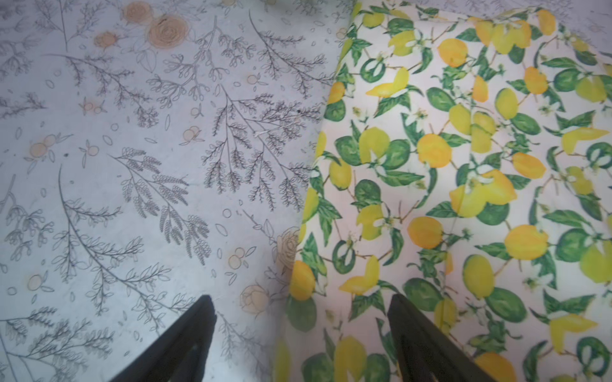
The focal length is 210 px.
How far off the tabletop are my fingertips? 0.050 m
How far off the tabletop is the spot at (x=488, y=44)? 0.031 m
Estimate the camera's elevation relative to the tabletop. 0.156 m
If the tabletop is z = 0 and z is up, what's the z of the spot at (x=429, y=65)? 0.029 m
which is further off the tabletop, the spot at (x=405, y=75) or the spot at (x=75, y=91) the spot at (x=405, y=75)
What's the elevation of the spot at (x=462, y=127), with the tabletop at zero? 0.022 m
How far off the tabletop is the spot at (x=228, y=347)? 0.000 m
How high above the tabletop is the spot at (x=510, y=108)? 0.018 m
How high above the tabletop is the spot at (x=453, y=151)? 0.022 m
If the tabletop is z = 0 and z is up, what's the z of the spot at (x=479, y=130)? 0.021 m
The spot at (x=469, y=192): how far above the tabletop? 0.018 m
